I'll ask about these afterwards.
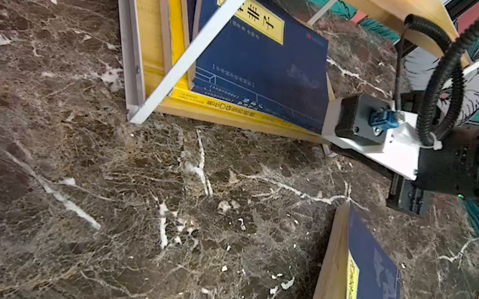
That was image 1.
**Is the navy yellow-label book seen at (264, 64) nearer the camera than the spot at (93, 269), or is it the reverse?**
the spot at (93, 269)

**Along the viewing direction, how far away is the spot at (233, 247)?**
36.6 cm

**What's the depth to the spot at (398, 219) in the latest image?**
57.0 cm

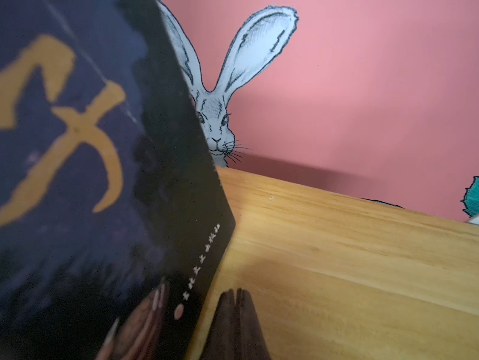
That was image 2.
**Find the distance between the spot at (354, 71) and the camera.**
21.2 cm

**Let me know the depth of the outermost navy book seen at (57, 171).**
4.0 cm

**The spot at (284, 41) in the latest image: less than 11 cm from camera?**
no

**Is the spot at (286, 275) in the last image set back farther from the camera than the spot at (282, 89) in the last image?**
no

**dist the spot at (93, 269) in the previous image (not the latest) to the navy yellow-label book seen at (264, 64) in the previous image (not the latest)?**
24.7 cm

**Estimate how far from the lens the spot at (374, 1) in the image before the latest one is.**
28.2 cm

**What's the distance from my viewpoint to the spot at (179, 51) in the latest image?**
22.5 cm

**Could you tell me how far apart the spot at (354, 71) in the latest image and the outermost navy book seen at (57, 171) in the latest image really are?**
25.3 cm

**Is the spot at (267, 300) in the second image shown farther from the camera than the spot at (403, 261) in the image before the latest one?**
no

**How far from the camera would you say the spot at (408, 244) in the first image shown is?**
55.5 cm

